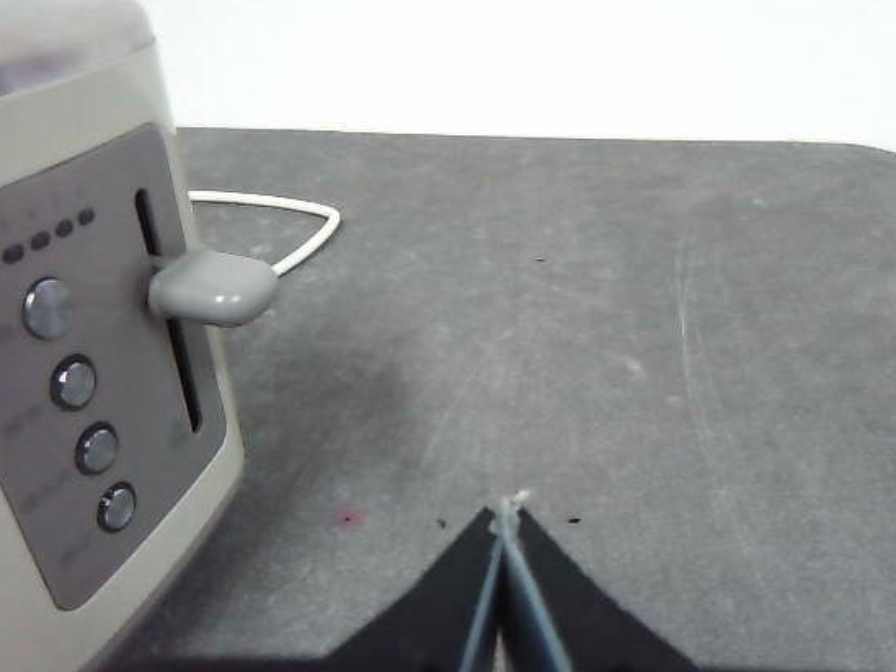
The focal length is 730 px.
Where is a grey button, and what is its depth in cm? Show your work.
Pixel: (116, 508)
Endpoints: (116, 485), (116, 530)
Size in the image = 530 - 485 = 45 px
Actual size: about 1.3 cm
Depth = focal length * actual size / size in the image = 730 * 1.3 / 45 = 21.1 cm
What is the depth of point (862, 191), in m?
0.637
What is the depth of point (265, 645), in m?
0.245
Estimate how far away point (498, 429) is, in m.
0.345
